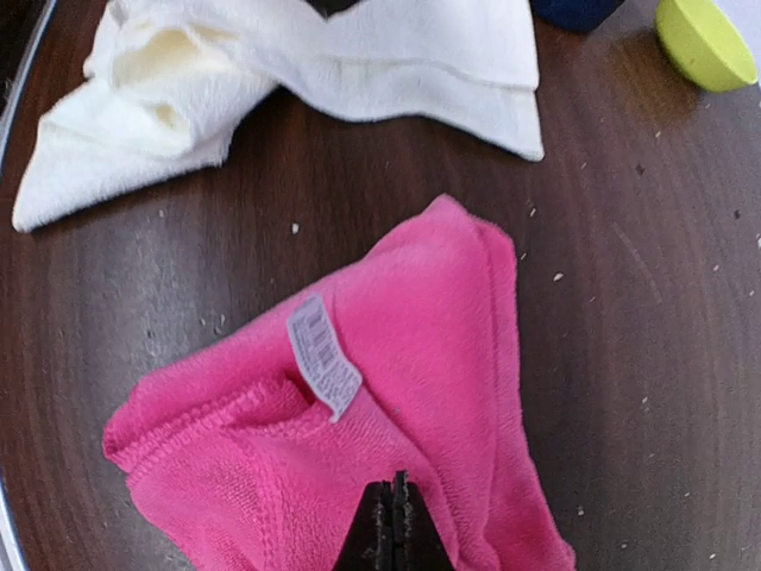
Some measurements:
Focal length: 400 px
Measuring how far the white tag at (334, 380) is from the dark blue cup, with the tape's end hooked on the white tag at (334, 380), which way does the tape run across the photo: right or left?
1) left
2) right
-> 2) right
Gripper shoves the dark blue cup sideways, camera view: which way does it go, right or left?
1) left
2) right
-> 2) right
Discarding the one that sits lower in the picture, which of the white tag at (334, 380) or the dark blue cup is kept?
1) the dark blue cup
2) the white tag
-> 1) the dark blue cup
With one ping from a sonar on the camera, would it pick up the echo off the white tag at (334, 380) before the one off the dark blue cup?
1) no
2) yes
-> 2) yes
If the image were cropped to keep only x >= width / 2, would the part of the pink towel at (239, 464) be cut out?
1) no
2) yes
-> 2) yes
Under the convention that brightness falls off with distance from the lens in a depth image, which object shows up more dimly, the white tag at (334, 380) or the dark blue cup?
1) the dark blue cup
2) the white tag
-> 1) the dark blue cup
